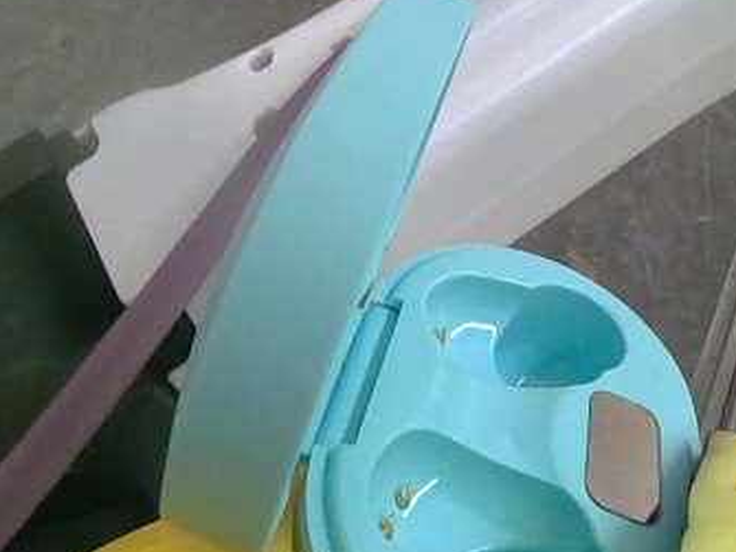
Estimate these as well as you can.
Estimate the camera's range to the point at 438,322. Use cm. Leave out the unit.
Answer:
10.2
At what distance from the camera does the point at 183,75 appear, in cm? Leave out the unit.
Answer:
61.2
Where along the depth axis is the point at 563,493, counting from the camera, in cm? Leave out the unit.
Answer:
8.3
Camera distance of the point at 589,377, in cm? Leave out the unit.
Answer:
10.6
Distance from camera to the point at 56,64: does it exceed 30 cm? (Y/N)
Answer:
Y.
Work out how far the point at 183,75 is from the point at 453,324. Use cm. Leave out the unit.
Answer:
54.6
